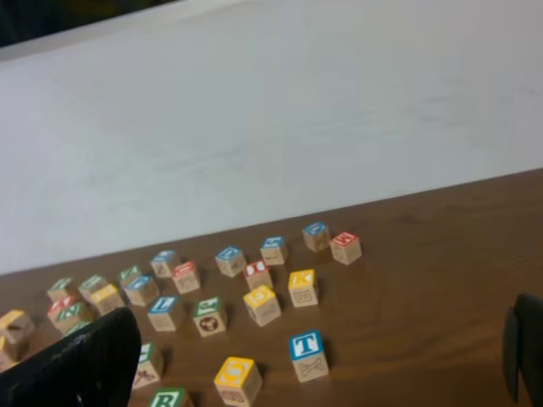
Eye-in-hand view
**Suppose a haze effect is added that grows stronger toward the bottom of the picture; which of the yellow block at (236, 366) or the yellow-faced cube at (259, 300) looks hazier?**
The yellow block.

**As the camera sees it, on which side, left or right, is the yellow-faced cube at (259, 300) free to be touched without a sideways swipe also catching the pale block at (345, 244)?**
Left.

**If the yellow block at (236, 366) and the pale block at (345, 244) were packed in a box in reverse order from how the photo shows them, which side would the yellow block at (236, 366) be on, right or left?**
Right.

